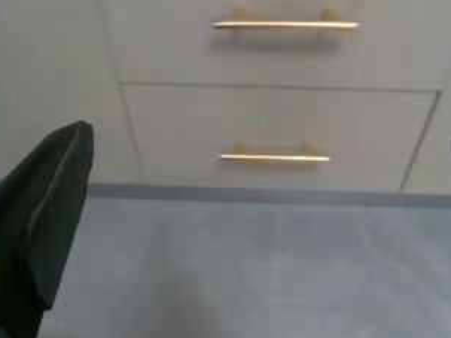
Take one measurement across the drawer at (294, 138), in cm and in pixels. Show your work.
True size ≈ 40.9 cm
Endpoints: (136, 134), (417, 142)
Size in pixels = √((417 − 136)² + (142 − 134)²) = 281 px
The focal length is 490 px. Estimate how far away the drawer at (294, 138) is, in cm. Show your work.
Depth = focal length × true size / size in pixels = 490 × 40.9 / 281 = 71.3 cm
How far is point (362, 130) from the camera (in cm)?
69.1
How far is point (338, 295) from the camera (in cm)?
73.4
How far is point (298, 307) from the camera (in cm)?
71.9
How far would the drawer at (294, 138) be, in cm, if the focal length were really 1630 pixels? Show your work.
Depth = focal length × true size / size in pixels = 1630 × 40.9 / 281 = 237.2 cm
